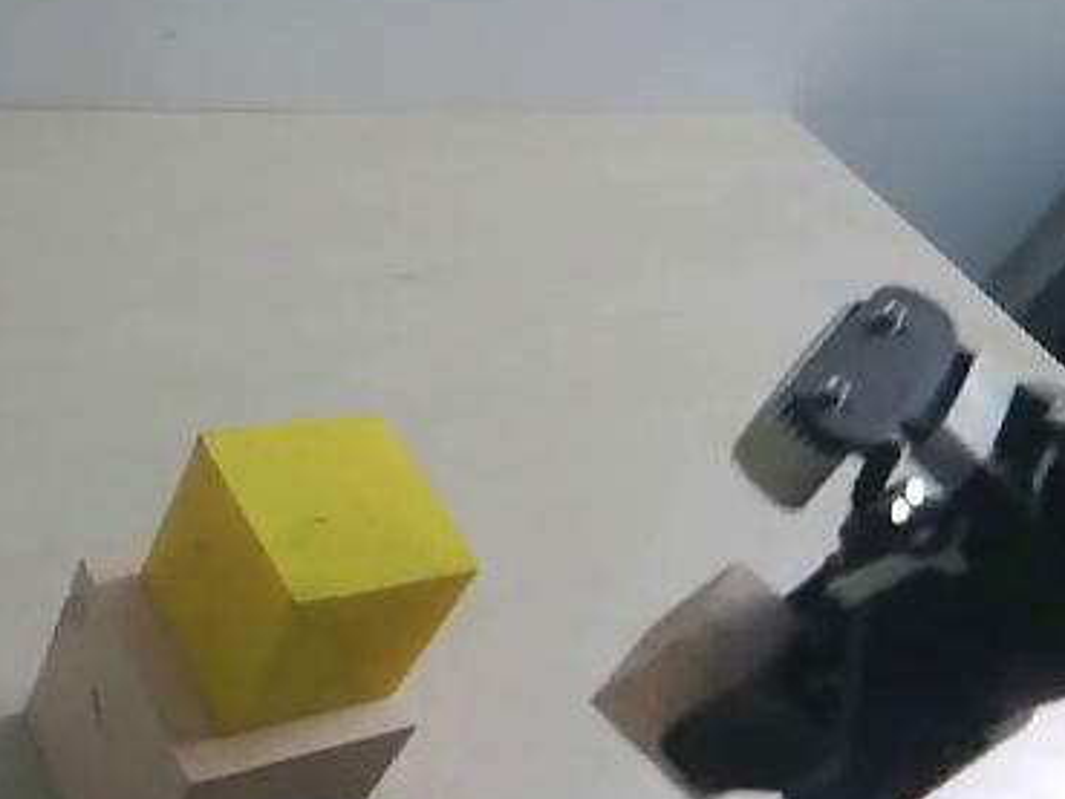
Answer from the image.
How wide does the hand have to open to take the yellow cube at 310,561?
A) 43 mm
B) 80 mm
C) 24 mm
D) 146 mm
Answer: B) 80 mm
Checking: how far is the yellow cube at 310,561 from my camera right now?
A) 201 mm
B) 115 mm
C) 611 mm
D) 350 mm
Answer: D) 350 mm
